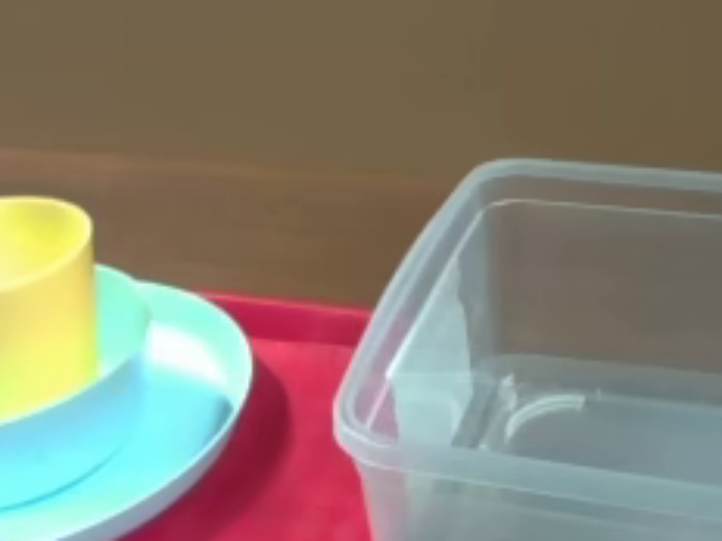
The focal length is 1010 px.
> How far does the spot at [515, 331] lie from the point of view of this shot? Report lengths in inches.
~16.9 in
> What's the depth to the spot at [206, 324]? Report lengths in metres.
~0.453 m
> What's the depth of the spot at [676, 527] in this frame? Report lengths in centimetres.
~23.6 cm
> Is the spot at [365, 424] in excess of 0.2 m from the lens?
yes
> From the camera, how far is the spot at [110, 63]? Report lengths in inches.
~26.6 in
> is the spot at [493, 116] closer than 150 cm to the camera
yes
